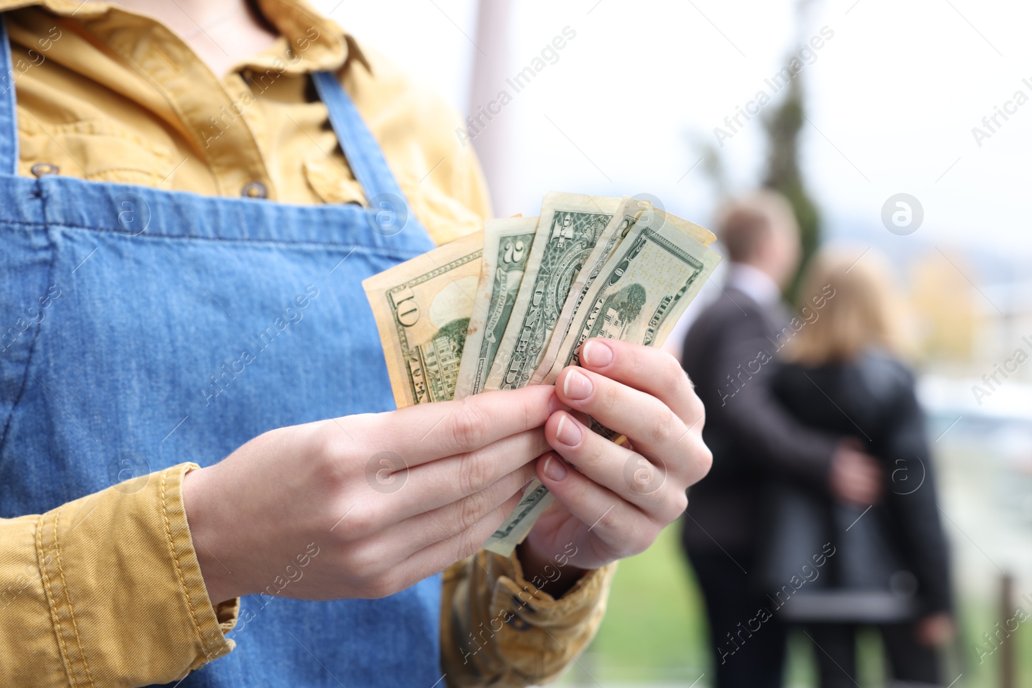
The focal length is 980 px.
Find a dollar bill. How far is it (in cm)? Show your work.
Position in the image: (624, 316)
Endpoints: (493, 551), (679, 220)
Apparent size = sqrt((679 - 493)^2 + (551 - 220)^2) = 380 px
Real size ≈ 15.2 cm
Depth = focal length * real size / apparent size = 980 * 15.2 / 380 = 39.2 cm
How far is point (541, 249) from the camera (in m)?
0.380
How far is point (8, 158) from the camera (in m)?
0.370
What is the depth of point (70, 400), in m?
0.362
